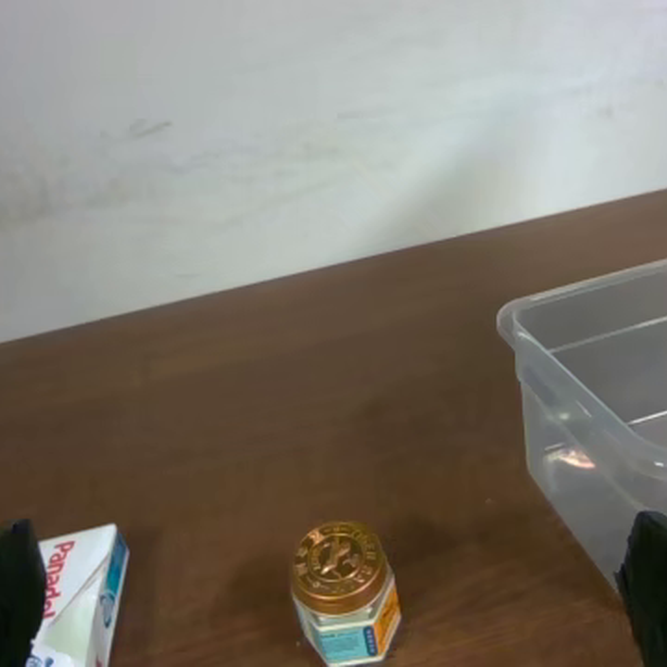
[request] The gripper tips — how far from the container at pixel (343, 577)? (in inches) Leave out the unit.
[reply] 6
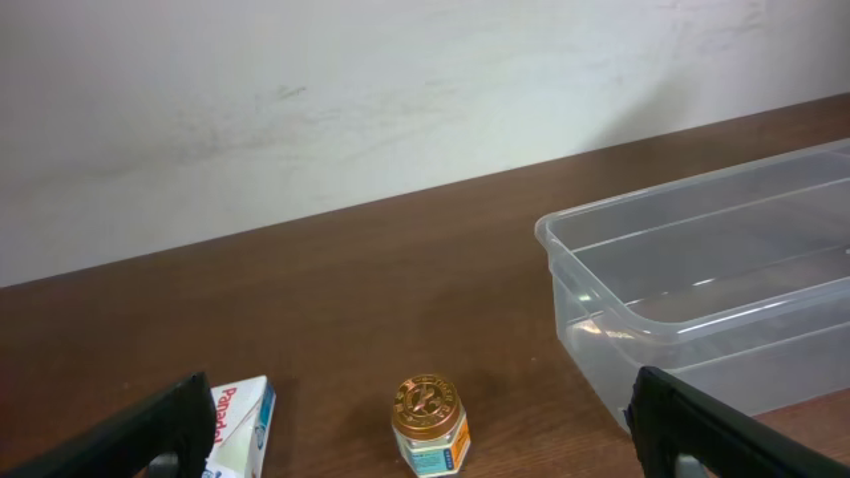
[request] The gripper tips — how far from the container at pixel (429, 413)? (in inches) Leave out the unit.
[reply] 6
